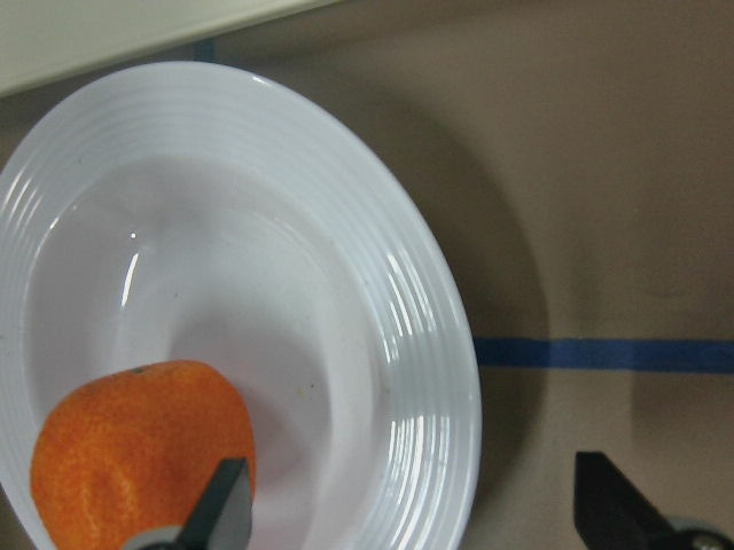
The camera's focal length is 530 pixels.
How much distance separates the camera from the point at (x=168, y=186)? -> 7.9 inches
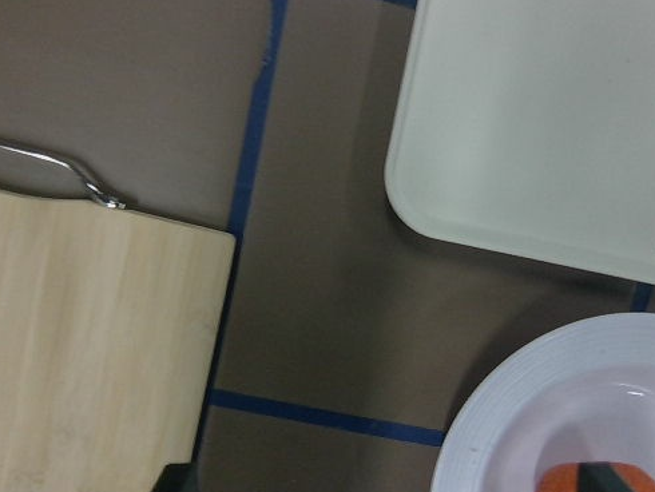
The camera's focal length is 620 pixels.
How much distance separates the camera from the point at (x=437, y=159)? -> 14.0 inches
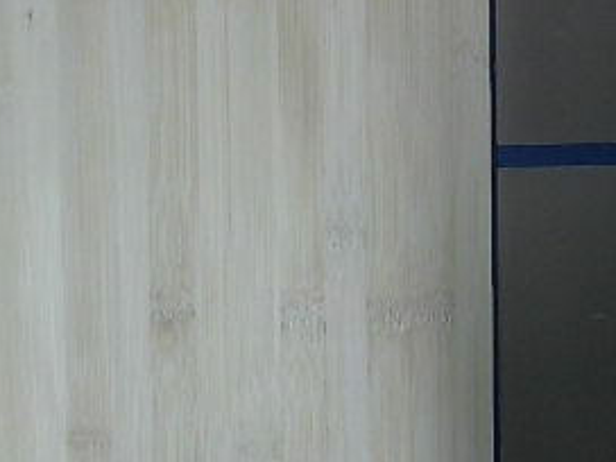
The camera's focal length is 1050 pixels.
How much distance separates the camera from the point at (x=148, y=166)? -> 18.6 inches
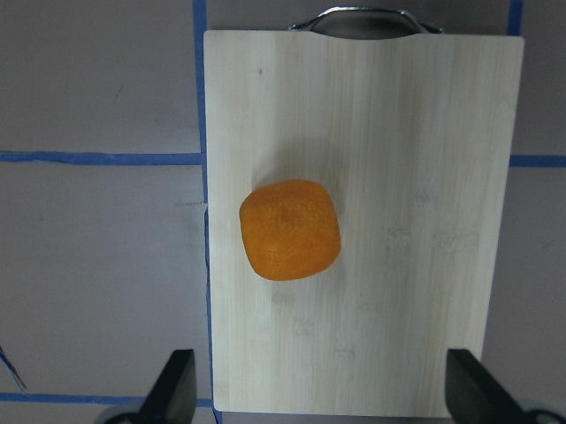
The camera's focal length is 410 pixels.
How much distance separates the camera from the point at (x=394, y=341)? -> 12.4 inches
